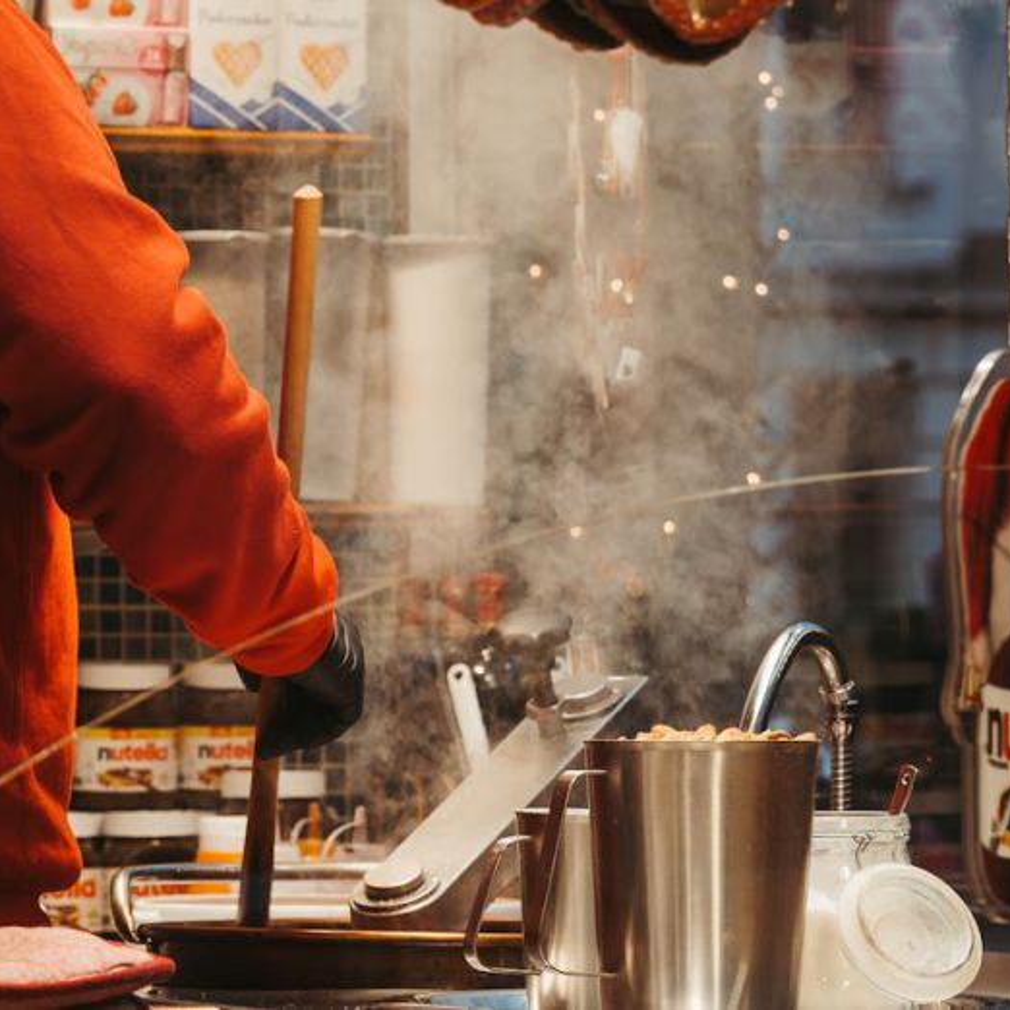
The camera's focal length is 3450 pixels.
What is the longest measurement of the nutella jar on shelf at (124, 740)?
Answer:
about 0.13 meters
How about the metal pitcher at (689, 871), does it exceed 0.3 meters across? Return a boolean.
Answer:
false
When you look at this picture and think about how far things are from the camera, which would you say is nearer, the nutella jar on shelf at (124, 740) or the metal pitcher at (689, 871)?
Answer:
the metal pitcher
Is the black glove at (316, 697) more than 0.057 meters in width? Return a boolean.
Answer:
true
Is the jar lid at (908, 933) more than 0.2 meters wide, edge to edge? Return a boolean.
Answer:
false
